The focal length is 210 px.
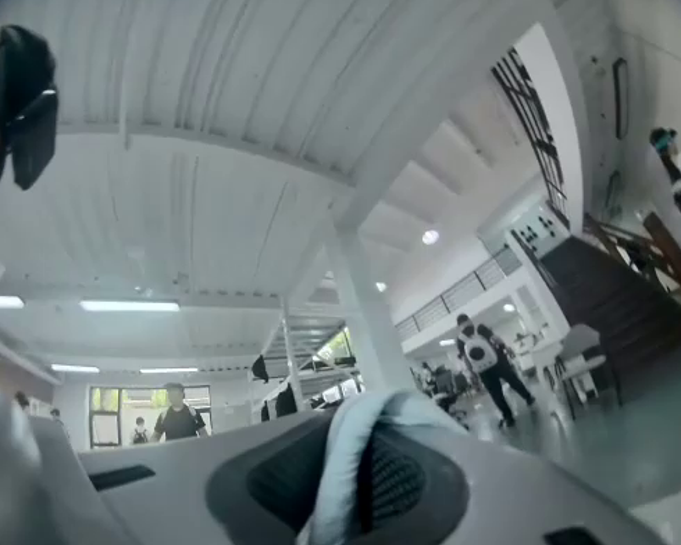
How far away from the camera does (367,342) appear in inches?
49.14

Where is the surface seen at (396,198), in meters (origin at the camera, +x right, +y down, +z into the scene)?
(1.679, -2.284, 6.179)

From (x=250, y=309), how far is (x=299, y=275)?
2.804ft

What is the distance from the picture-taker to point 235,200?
1.69m

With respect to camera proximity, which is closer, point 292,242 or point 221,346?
point 292,242

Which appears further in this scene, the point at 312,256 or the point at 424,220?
the point at 424,220

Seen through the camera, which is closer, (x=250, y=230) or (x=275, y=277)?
(x=250, y=230)

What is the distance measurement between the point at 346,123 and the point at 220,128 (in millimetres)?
880

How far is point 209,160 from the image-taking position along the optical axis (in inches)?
53.29

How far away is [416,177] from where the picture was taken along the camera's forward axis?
577.1 centimetres

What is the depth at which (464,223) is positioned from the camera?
21.463 feet

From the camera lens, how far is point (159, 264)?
1.88m

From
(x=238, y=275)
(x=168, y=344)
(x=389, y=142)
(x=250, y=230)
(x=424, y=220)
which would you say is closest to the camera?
(x=389, y=142)

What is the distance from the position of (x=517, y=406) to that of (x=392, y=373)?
2.73 m

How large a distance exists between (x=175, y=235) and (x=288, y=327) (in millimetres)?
1493

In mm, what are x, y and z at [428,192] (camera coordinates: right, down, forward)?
(2778, -2619, 6324)

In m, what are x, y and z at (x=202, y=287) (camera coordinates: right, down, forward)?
(-1.720, 0.137, 2.352)

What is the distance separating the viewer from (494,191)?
18.878 ft

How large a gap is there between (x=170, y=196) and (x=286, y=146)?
1022mm

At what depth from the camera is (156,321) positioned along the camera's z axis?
257.3 centimetres

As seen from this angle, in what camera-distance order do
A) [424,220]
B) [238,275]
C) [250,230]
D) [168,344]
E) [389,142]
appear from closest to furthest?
[389,142], [250,230], [238,275], [168,344], [424,220]

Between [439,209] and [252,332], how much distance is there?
702.0 cm

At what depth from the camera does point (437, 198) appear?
21.598 feet
